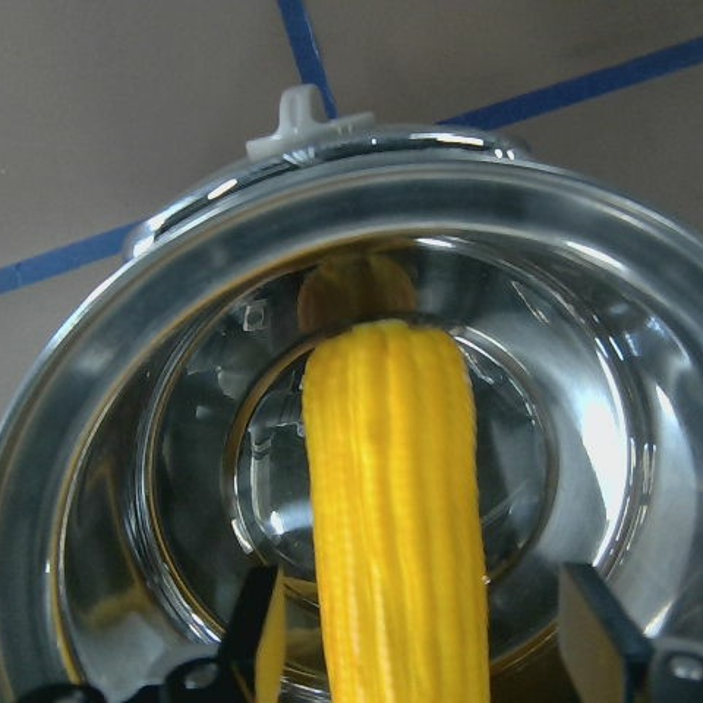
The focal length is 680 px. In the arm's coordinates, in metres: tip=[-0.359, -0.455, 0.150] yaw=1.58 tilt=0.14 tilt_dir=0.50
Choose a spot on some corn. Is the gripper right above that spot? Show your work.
Corn: at (388, 410)
Where the gripper would land: (396, 509)
Gap right in the picture ≈ -0.002 m
Gap up in the picture ≈ 0.029 m
Picture right, in the arm's axes = (cos(yaw), sin(yaw)) = (cos(1.58), sin(1.58)) = (-0.009, 1.000)
Picture up, in the arm's axes = (-sin(yaw), cos(yaw)) = (-1.000, -0.009)
Move = gap right × picture right + gap up × picture up = -0.002 × (-0.009, 1.000) + 0.029 × (-1.000, -0.009) = (-0.029, -0.002) m
Goal = tip + move = (-0.359, -0.455) + (-0.029, -0.002) = (-0.388, -0.457) m
Distance to move = √((-0.029)² + (-0.002)²) = 0.029 m
Lined up (within 0.02 m)? 0.029 ≥ 0.02, so no
